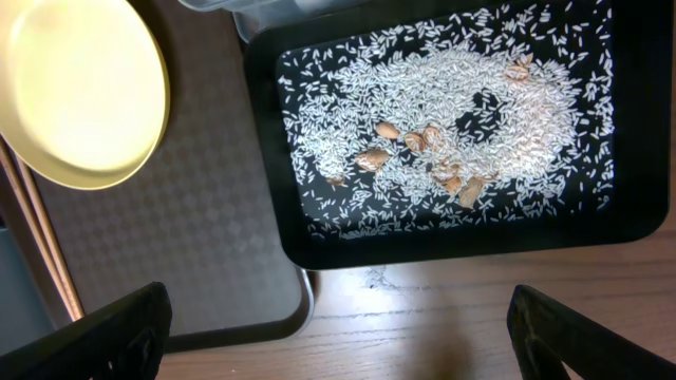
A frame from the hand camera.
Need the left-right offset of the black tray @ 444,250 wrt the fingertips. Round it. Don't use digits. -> Right nine centimetres.
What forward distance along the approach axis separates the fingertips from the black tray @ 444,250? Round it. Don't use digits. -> Sixteen centimetres.
